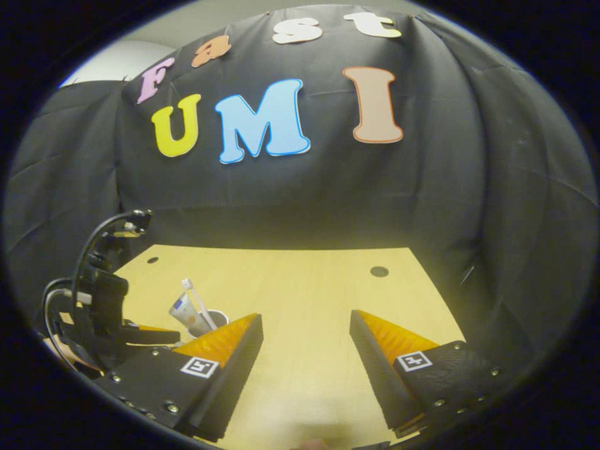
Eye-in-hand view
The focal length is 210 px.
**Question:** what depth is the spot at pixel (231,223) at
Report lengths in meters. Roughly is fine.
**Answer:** 0.77 m.

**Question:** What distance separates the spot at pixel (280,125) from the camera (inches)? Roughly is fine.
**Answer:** 22 in.

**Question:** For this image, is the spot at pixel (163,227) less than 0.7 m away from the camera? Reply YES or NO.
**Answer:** NO.

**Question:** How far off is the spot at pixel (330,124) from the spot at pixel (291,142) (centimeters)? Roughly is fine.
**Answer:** 14 cm.

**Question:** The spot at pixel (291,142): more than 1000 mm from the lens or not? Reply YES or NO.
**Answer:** NO.

